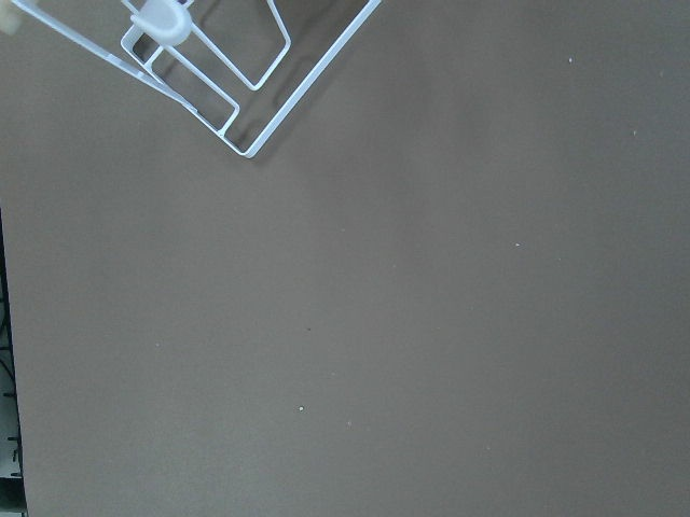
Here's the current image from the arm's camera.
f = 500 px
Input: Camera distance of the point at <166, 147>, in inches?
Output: approx. 15.3 in
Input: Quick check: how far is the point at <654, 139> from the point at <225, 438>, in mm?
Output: approx. 383 mm
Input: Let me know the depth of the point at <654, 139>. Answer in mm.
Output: approx. 341 mm
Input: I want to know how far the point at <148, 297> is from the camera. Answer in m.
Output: approx. 0.398 m
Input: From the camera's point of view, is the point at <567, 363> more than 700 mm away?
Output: no
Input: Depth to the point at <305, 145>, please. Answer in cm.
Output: approx. 37.4 cm
